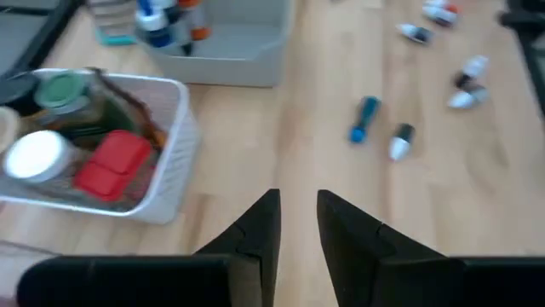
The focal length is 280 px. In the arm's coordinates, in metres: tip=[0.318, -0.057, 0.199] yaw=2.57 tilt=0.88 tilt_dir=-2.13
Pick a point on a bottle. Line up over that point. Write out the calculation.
Bottle: pixel (199, 35)
Spot straight below the gripper: (289, 274)
Gap right in the picture ≈ -0.131 m
Gap up in the picture ≈ 0.337 m
Picture right, in the arm's axes = (cos(yaw), sin(yaw)) = (cos(2.57), sin(2.57)) = (-0.841, 0.541)
Picture up, in the arm's axes = (-sin(yaw), cos(yaw)) = (-0.541, -0.841)
Move = gap right * picture right + gap up * picture up = -0.131 * (-0.841, 0.541) + 0.337 * (-0.541, -0.841) = (-0.072, -0.354) m
Goal = tip + move = (0.318, -0.057) + (-0.072, -0.354) = (0.246, -0.411) m
Length of the move = sqrt((-0.072)^2 + (-0.354)^2) = 0.361 m
Lined up to begin with (within 0.02 m)? 0.361 >= 0.02, so no
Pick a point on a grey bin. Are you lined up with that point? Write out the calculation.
Grey bin: pixel (232, 47)
Spot straight below the gripper: (289, 274)
Gap right in the picture ≈ -0.081 m
Gap up in the picture ≈ 0.322 m
Picture right, in the arm's axes = (cos(yaw), sin(yaw)) = (cos(2.57), sin(2.57)) = (-0.841, 0.541)
Picture up, in the arm's axes = (-sin(yaw), cos(yaw)) = (-0.541, -0.841)
Move = gap right * picture right + gap up * picture up = -0.081 * (-0.841, 0.541) + 0.322 * (-0.541, -0.841) = (-0.106, -0.315) m
Goal = tip + move = (0.318, -0.057) + (-0.106, -0.315) = (0.212, -0.372) m
Length of the move = sqrt((-0.106)^2 + (-0.315)^2) = 0.332 m
Lined up (within 0.02 m)? 0.332 >= 0.02, so no
